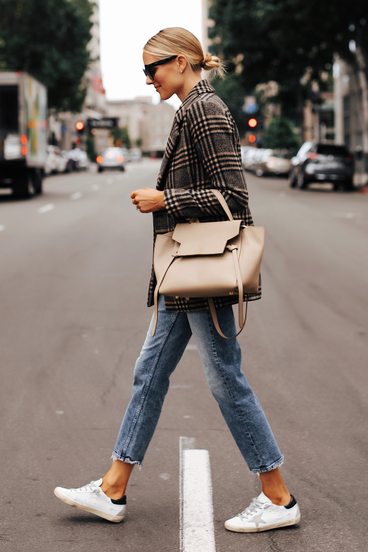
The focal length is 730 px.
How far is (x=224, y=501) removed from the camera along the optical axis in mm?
3100

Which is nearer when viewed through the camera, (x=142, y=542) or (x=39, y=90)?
(x=142, y=542)

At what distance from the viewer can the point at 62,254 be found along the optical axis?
1068 centimetres

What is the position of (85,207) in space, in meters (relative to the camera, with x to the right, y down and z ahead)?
(-2.54, -1.77, 18.83)

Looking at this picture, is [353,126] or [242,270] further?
[353,126]

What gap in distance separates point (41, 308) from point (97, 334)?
3.92 feet

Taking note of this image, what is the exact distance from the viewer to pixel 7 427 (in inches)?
157

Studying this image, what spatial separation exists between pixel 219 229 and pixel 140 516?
49.1 inches

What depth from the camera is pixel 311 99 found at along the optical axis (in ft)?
140

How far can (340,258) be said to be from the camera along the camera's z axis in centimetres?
1034

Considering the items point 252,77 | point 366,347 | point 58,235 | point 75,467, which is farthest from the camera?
point 252,77

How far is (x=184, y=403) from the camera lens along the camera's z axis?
442cm

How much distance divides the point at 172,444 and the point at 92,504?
37.6 inches

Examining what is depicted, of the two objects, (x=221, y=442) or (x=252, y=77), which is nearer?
(x=221, y=442)

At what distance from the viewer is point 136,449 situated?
9.49ft

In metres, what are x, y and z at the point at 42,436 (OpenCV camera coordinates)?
(-0.75, 0.85, 3.86)

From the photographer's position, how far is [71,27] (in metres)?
43.3

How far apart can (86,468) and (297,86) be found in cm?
4040

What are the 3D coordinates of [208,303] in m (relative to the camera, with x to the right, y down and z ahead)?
(0.09, 0.10, 2.69)

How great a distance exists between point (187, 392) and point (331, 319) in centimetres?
246

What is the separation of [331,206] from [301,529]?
16.9 m

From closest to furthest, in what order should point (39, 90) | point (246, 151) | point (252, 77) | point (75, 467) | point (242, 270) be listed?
point (242, 270) < point (75, 467) < point (39, 90) < point (252, 77) < point (246, 151)

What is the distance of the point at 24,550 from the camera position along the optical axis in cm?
268
